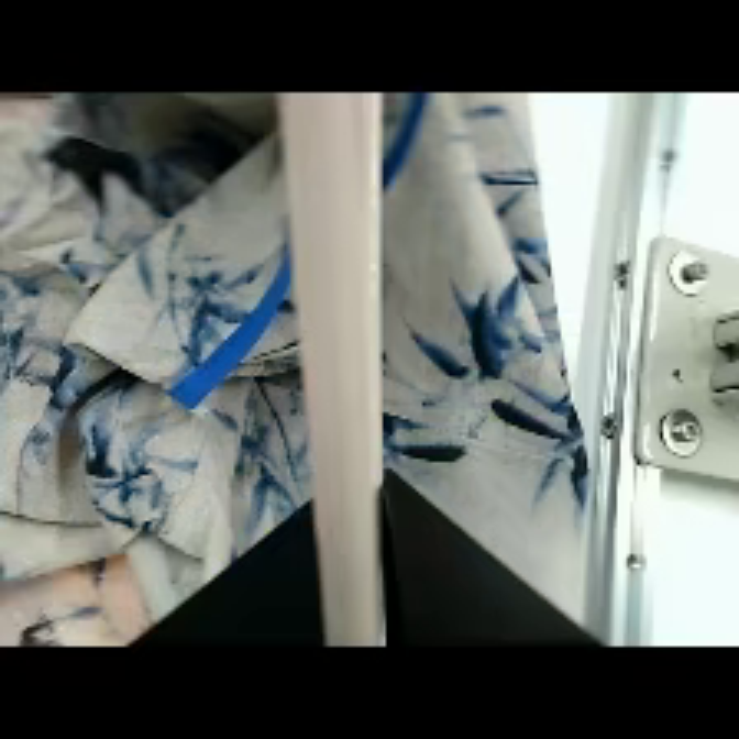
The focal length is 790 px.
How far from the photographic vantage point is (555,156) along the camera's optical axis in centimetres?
35.2

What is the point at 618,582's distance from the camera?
0.32 metres

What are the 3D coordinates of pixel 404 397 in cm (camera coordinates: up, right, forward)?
(-0.6, 2.3, 30.6)

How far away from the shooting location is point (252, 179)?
26.5cm

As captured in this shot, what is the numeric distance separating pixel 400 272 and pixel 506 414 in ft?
0.23

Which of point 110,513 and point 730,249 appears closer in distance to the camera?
point 110,513

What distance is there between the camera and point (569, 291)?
13.50 inches

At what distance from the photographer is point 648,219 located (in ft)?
1.15

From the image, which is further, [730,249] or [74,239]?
[730,249]

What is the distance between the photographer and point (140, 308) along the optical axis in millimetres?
246

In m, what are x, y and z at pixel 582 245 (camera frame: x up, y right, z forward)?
(0.060, 0.104, 0.348)

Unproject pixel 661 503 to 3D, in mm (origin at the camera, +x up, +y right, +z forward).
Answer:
(-51, 133, 332)

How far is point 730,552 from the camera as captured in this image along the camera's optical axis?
1.128ft

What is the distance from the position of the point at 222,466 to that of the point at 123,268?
0.07m

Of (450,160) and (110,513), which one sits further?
(450,160)

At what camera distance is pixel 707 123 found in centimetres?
37.0

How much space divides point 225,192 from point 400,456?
11.5cm

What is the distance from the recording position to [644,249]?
1.139 ft

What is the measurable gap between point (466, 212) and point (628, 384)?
0.10 meters

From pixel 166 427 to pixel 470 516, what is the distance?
0.393 ft

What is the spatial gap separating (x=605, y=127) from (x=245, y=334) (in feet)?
0.69
